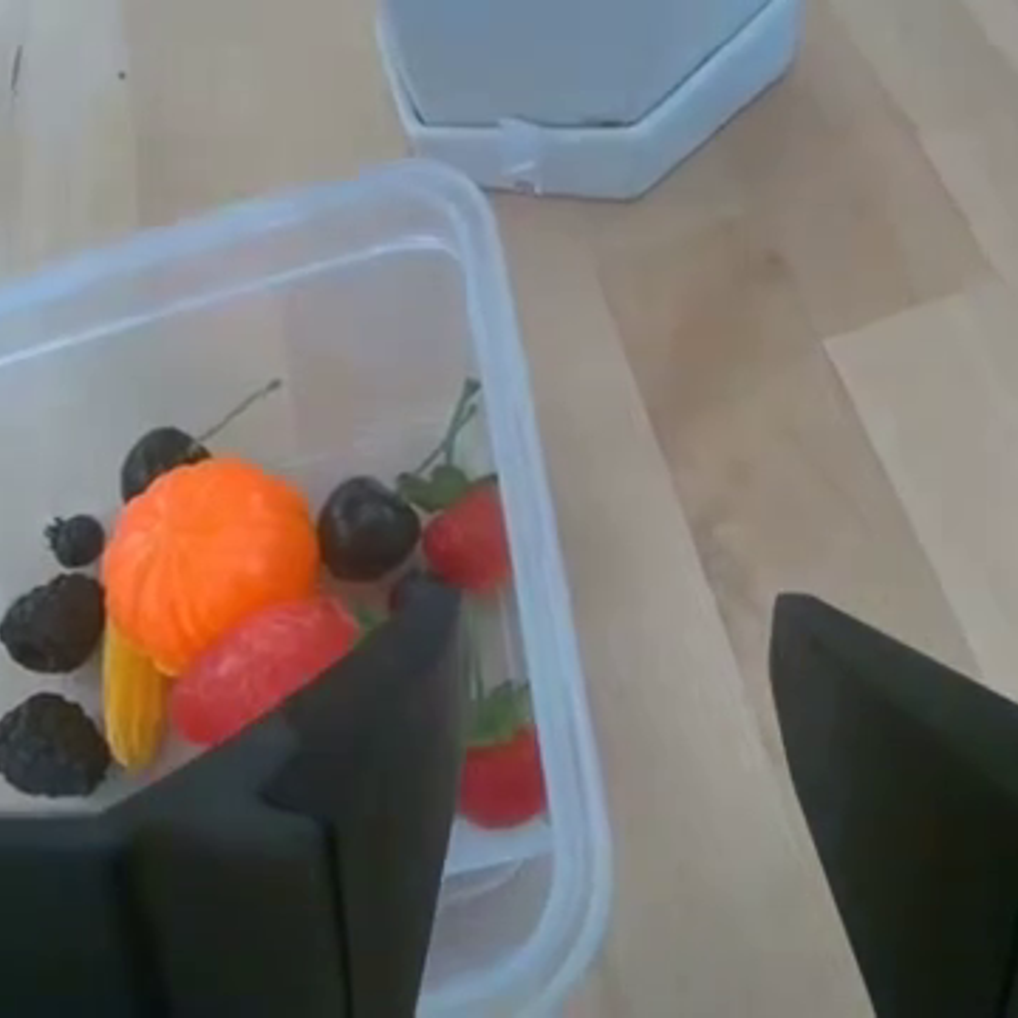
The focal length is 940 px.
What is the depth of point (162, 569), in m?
0.199
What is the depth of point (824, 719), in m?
0.092
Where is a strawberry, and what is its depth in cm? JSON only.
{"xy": [292, 637], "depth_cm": 18.6}
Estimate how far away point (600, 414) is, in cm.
23.8
